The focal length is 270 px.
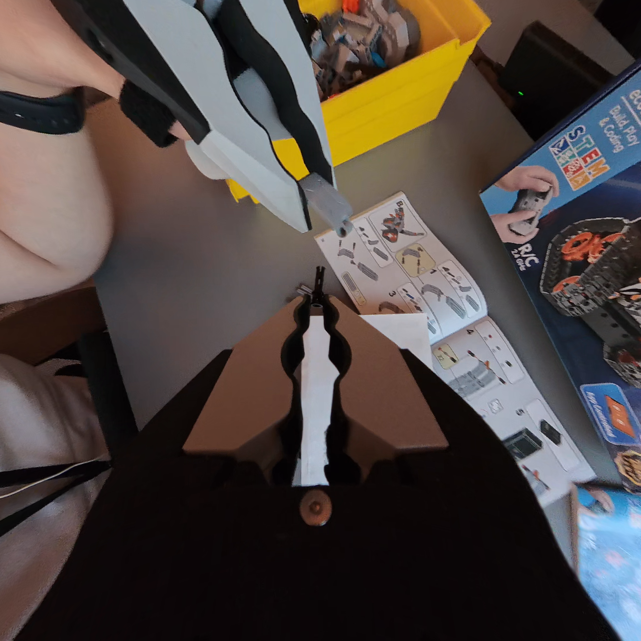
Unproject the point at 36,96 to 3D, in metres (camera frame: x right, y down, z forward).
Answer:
(-0.162, -0.128, 0.154)

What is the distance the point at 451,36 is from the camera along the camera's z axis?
287mm

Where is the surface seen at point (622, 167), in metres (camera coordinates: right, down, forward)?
(0.233, -0.118, 0.207)

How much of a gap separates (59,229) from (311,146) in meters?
0.27

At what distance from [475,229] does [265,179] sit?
291mm

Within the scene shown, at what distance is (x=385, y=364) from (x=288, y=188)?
9.8 centimetres

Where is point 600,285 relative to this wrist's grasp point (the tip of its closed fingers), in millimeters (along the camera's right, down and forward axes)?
(239, -17, 75)

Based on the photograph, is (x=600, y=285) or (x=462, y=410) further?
(x=600, y=285)

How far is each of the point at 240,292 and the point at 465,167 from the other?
32.1 centimetres

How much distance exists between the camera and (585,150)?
22.3cm

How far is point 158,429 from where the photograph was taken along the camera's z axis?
6.8 centimetres

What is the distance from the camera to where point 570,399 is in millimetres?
279

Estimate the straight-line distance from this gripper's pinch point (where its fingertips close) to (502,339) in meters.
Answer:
0.24

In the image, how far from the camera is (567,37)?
0.36 m

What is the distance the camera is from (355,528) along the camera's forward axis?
47 mm

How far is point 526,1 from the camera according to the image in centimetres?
38.2

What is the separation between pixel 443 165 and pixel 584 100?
5.96 inches

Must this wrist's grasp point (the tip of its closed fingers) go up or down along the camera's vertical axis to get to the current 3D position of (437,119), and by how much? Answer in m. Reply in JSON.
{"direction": "up", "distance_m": 0.252}

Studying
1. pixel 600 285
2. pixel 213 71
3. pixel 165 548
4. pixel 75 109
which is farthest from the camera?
pixel 600 285

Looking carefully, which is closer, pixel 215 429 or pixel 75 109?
pixel 215 429

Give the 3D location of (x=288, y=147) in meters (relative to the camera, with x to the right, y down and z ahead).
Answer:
(-0.033, -0.182, 0.283)

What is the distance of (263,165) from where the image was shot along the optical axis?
0.12 m

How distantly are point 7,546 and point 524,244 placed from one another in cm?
51.7

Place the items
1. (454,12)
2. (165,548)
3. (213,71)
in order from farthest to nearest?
(454,12)
(213,71)
(165,548)

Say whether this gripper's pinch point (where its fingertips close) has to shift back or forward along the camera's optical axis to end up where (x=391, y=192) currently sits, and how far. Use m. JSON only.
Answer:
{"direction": "forward", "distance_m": 0.186}

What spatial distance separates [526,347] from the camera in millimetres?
291

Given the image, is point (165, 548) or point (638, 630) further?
point (638, 630)
